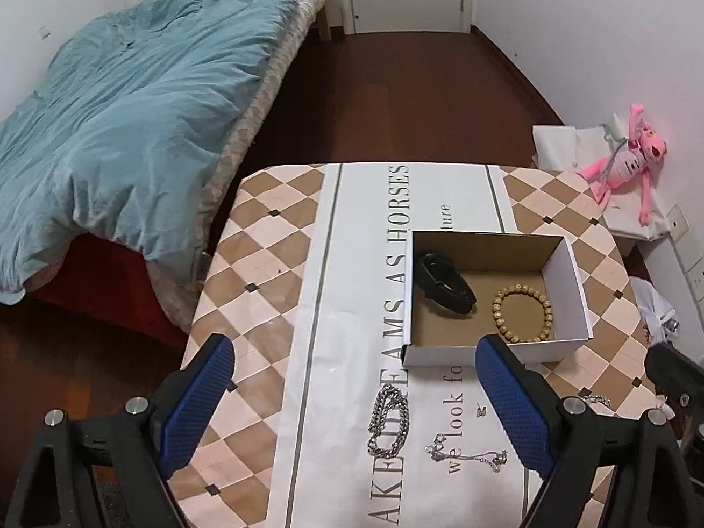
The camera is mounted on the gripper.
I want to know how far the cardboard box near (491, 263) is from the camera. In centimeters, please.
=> 35.3 cm.
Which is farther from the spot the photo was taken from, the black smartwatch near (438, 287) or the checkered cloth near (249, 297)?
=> The checkered cloth.
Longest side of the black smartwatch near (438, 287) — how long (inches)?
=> 3.2 in.
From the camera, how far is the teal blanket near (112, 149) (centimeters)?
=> 35.5 cm.
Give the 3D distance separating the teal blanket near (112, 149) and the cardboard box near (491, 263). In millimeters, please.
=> 514 mm.
